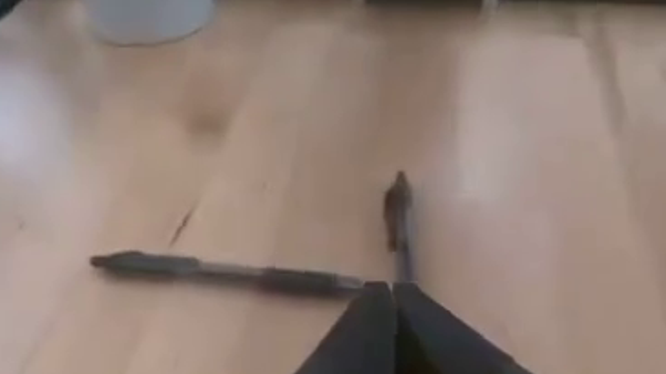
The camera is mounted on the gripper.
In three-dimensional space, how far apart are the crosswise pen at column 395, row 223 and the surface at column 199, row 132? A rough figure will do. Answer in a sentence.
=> As the crow flies, the crosswise pen at column 395, row 223 to the surface at column 199, row 132 is 15 cm.
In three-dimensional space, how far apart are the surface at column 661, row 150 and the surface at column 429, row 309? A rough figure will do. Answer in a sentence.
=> As the crow flies, the surface at column 661, row 150 to the surface at column 429, row 309 is 32 cm.
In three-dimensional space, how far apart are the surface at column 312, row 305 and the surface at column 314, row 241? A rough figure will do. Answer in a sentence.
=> As the crow flies, the surface at column 312, row 305 to the surface at column 314, row 241 is 4 cm.
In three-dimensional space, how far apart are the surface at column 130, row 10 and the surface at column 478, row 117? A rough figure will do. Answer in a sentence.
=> As the crow flies, the surface at column 130, row 10 to the surface at column 478, row 117 is 27 cm.
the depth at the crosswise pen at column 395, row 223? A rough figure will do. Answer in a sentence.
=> The range from the camera to the crosswise pen at column 395, row 223 is 31 cm.
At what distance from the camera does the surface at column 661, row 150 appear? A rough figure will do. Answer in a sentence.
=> The z-distance from the camera to the surface at column 661, row 150 is 35 cm.
